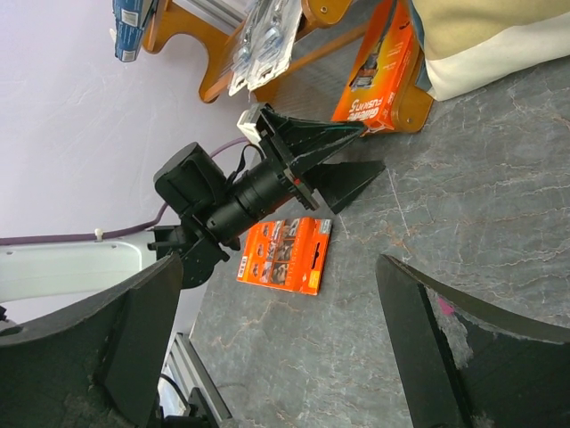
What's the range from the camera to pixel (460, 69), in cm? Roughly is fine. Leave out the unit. 29
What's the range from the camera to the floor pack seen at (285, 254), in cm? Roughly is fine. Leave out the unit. 47
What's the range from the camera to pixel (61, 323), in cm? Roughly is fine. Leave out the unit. 8
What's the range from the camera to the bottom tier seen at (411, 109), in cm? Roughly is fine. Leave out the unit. 36
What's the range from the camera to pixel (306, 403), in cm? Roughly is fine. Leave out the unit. 38
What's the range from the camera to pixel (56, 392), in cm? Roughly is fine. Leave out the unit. 7
